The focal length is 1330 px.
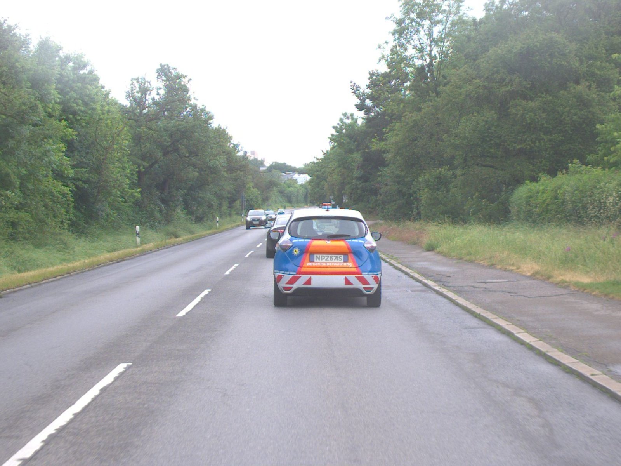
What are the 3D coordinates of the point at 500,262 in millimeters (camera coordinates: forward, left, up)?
(32622, -4672, -723)

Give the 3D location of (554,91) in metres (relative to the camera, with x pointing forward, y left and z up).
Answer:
(50.27, -9.25, 5.30)

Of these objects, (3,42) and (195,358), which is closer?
(195,358)

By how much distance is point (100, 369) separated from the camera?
1286cm

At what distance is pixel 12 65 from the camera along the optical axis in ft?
117

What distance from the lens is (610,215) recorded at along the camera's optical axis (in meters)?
36.8

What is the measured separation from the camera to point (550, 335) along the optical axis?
15381mm

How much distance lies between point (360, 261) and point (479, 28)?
58.9 m

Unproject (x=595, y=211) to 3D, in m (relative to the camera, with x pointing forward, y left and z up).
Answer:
(38.20, -8.18, 0.62)

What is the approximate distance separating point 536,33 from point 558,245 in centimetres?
2105

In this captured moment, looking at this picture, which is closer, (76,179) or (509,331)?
(509,331)

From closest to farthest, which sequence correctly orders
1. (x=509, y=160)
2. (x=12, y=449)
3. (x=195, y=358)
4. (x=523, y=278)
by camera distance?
(x=12, y=449)
(x=195, y=358)
(x=523, y=278)
(x=509, y=160)

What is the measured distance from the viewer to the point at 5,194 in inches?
1735

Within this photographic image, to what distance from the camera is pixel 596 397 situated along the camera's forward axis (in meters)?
10.9

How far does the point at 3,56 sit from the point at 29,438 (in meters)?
28.7

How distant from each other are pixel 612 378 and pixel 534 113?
3901cm

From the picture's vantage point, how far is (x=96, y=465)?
7.95 meters

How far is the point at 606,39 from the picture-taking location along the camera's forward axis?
52401 millimetres

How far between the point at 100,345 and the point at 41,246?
3065 centimetres

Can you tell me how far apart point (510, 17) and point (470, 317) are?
44.1 meters

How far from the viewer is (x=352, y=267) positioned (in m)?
19.8

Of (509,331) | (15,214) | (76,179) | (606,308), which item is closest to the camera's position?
(509,331)

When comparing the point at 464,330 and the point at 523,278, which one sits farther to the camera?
the point at 523,278
